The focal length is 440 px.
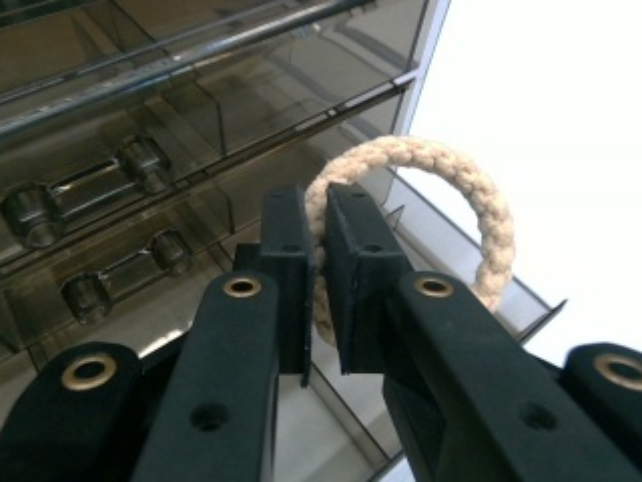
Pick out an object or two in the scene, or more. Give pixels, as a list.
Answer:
- cream braided rope ring (460,189)

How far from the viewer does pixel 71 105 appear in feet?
0.262

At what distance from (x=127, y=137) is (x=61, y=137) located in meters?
0.014

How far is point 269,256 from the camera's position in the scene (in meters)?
0.079

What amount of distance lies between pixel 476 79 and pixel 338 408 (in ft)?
0.748

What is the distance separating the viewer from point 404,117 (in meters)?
0.168

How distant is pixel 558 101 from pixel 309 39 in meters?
0.225

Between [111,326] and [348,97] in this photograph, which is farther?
[111,326]

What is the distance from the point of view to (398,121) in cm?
16.7

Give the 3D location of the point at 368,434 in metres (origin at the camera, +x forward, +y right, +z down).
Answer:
(0.147, 0.015, 0.065)

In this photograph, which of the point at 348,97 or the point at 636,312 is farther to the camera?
the point at 636,312

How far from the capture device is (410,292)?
2.92 inches

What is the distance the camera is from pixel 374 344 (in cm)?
8.4

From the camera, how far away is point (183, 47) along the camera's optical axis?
0.092 m

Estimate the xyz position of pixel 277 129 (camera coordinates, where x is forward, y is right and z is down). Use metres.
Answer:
(0.125, -0.013, -0.032)

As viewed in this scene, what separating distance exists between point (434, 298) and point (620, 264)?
175 millimetres

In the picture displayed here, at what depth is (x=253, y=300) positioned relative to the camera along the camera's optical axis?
0.228 ft

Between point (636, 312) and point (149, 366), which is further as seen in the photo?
point (636, 312)
